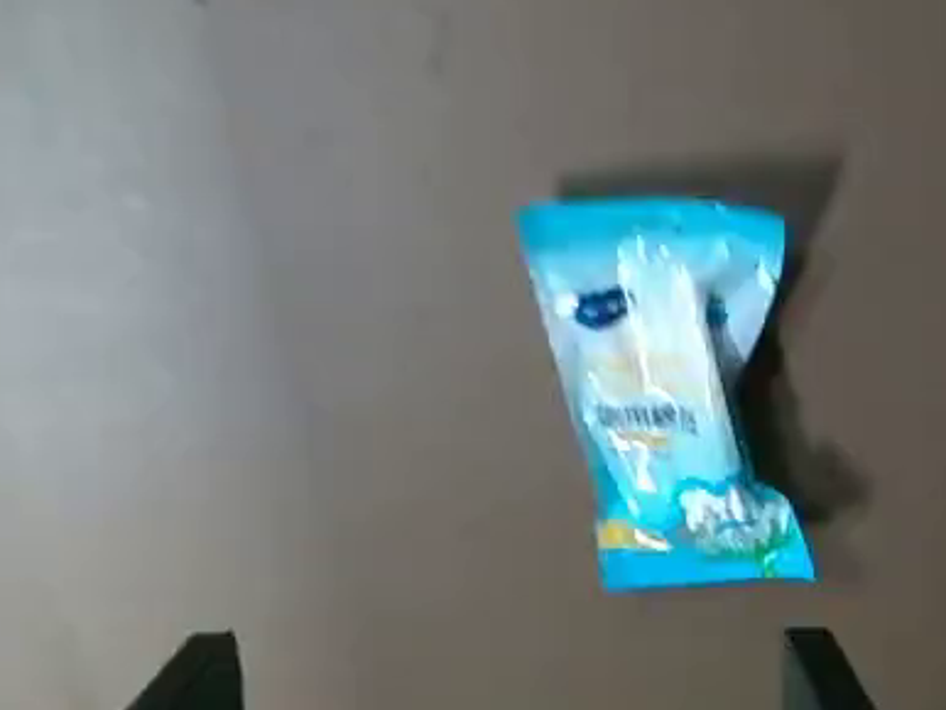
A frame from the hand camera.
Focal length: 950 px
Question: Gripper aimed at the swabs at pixel (660, 395), within 2 cm?
(1) Yes (2) No
Answer: 2

Question: Going 10 cm along the direction the fingers point: short of the swabs at pixel (660, 395) still?
(1) Yes (2) No
Answer: 1

